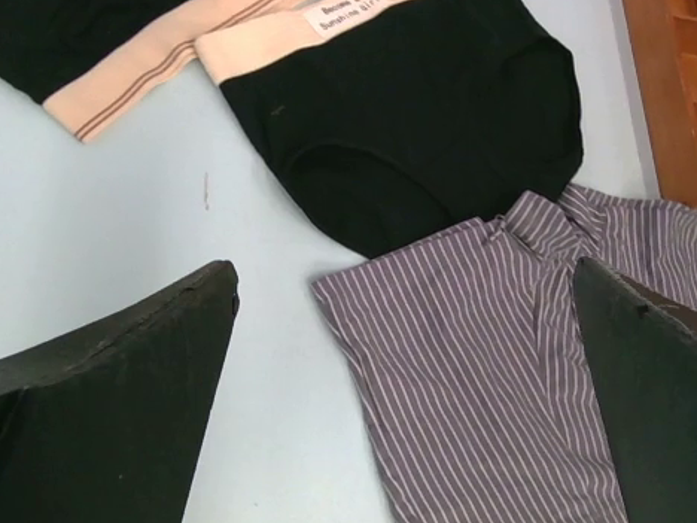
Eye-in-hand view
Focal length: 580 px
If you stood opposite the camera facing the lens, which side is the striped cloth at (x=456, y=325) on, right or left?
left

If the striped cloth at (x=456, y=325) were slid sideways to the farther side edge of the photo, which edge would it reach, right or left?
left

